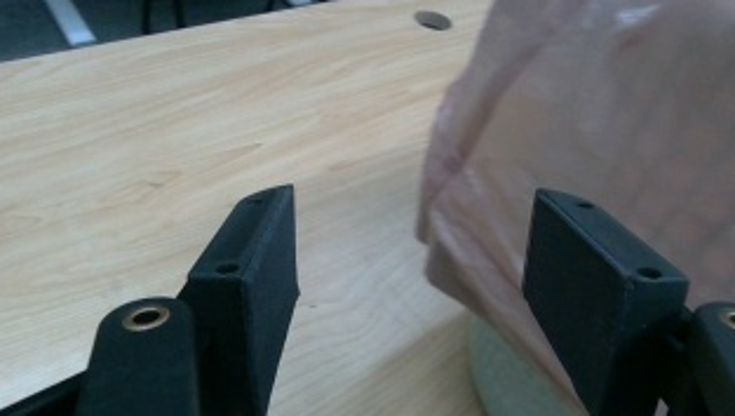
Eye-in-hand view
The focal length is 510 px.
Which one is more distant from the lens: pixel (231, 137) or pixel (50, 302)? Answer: pixel (231, 137)
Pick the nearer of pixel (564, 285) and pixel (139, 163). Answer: pixel (564, 285)
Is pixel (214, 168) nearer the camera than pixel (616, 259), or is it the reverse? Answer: pixel (616, 259)
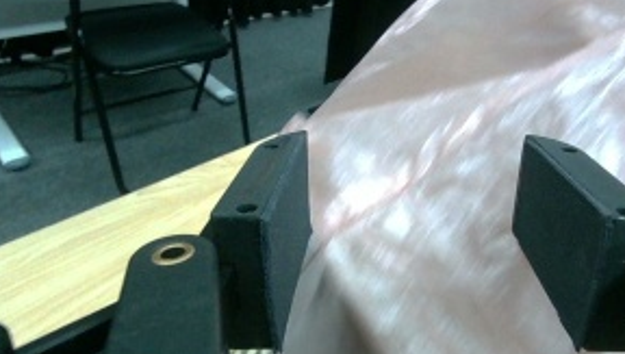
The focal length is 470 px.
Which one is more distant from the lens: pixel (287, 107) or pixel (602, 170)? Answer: pixel (287, 107)
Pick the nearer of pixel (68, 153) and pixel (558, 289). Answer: pixel (558, 289)
